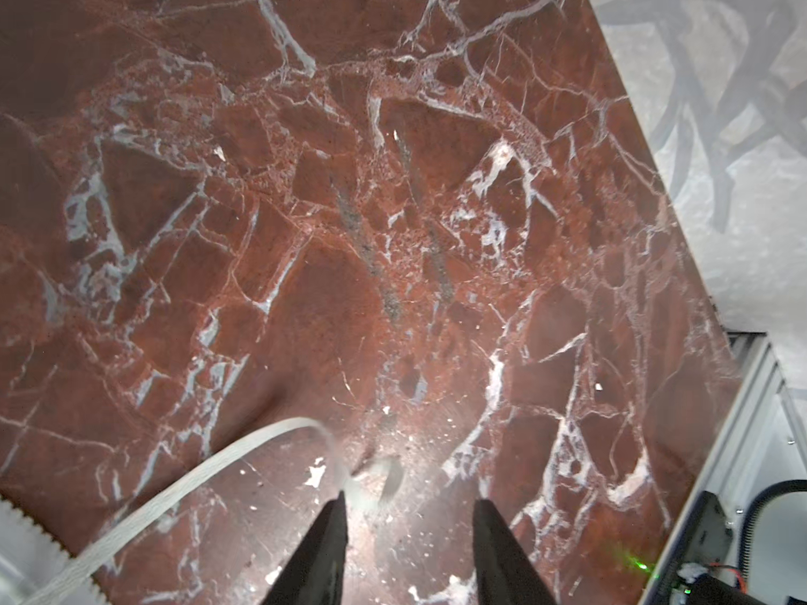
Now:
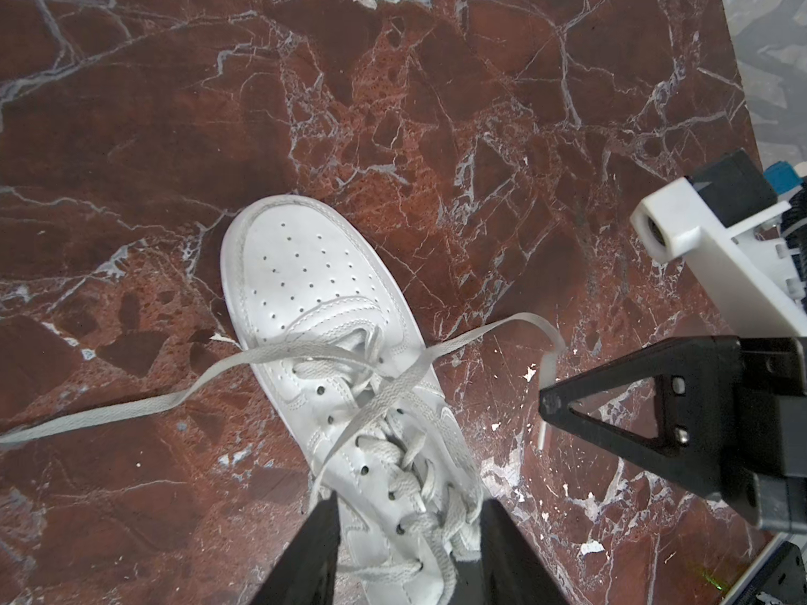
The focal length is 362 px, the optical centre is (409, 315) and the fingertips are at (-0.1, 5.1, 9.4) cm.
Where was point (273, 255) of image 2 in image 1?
out of view
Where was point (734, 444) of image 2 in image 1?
out of view
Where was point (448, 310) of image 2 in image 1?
[124, 452]
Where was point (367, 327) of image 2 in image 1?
out of view
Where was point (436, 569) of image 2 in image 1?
out of view
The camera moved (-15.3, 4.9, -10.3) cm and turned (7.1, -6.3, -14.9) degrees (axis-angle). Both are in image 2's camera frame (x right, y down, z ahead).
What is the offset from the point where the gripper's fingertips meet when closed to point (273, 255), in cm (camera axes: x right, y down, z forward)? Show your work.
Match in image 1: out of view, so can't triangulate
Estimated depth ≈ 17.6 cm
Right of the camera ≈ -6.6 cm
Down from the camera ≈ -2.7 cm
From the fingertips = (right, down, depth) - fingertips = (-6.6, -2.7, 17.6) - (-0.1, 5.1, 9.4) = (-6.5, -7.8, 8.2) cm
Between the fingers? no
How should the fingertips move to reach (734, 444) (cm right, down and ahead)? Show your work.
Match in image 1: out of view, so can't triangulate
Estimated depth ≈ 15.5 cm
Right of the camera ≈ 14.0 cm
Down from the camera ≈ 5.2 cm
From the fingertips = (right, down, depth) - fingertips = (14.0, 5.2, 15.5) - (-0.1, 5.1, 9.4) = (14.1, 0.1, 6.1) cm
Between the fingers? no
